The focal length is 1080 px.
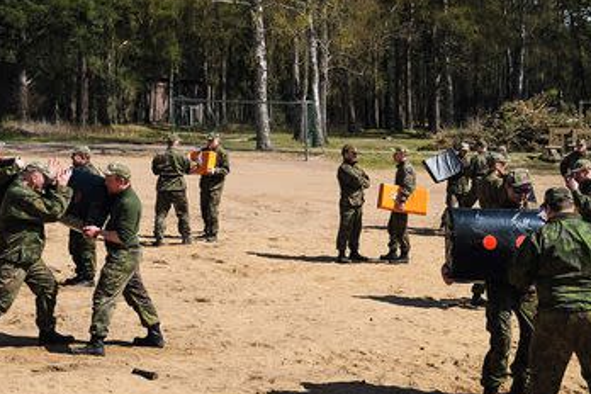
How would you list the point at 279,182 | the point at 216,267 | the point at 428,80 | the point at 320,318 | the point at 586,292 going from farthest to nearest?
the point at 428,80 > the point at 279,182 > the point at 216,267 > the point at 320,318 > the point at 586,292

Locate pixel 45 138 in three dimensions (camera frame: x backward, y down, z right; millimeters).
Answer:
(-46506, -2511, -10698)

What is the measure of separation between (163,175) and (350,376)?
7512 mm

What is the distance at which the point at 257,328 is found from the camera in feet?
37.3

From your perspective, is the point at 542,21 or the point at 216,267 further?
the point at 542,21

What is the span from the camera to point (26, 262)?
31.7 ft

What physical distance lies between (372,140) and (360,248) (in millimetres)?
33306

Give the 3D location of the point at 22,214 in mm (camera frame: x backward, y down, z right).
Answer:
(-9596, 155, -2397)

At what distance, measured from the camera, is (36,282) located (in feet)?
32.3

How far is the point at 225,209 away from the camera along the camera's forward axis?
857 inches

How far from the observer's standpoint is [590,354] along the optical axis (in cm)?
731

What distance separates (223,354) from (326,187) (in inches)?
670

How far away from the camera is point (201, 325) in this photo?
11502mm

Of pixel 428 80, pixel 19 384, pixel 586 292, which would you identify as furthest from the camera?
pixel 428 80

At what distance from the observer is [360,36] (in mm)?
49210

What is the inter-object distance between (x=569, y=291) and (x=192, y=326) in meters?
5.09

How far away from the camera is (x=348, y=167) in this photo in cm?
1580

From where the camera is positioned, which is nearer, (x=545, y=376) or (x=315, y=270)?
(x=545, y=376)

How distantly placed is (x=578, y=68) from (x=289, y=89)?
67.1 ft

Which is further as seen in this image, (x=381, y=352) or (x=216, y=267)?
(x=216, y=267)

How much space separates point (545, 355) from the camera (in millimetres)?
7388

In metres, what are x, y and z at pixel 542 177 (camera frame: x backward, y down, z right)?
(-31.80, -0.58, 7.30)

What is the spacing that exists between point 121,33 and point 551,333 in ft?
190
